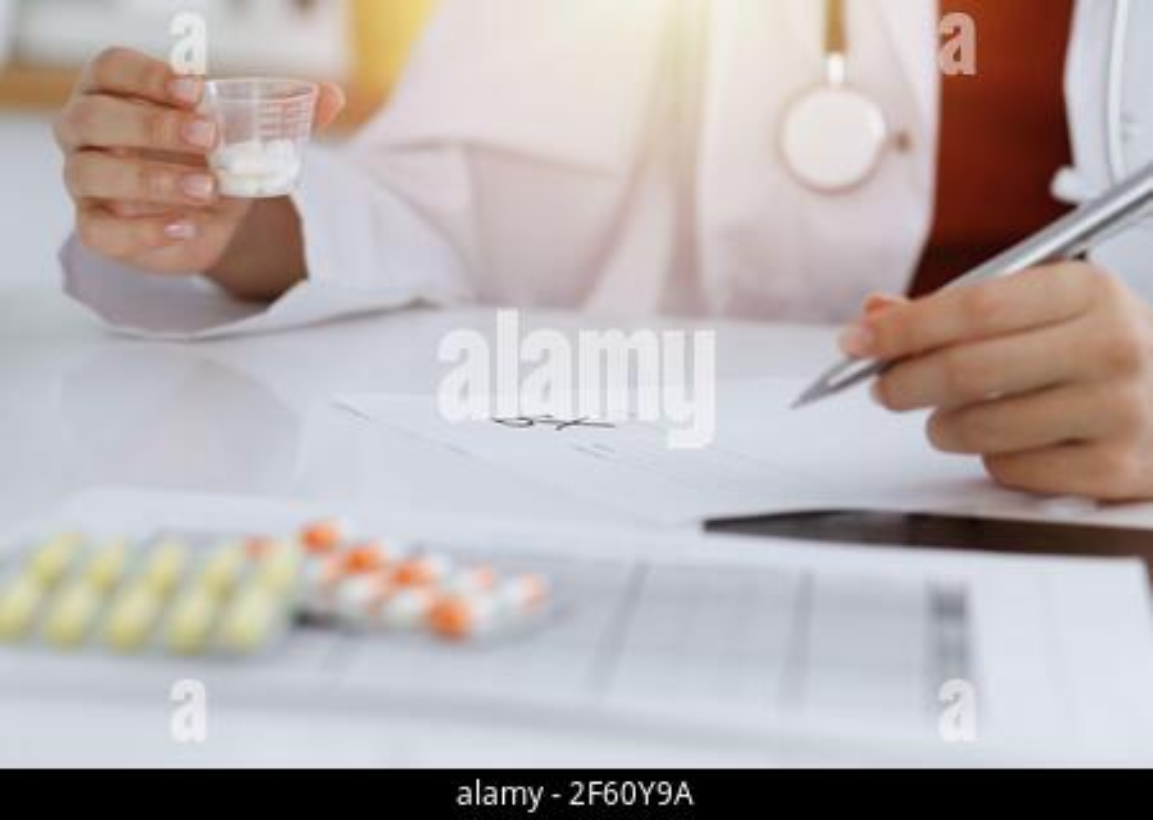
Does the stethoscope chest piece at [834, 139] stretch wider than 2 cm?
yes
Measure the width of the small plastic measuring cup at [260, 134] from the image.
3.8 cm
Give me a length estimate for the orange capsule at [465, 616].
1.8 cm
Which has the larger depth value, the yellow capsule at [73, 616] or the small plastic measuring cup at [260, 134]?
the small plastic measuring cup
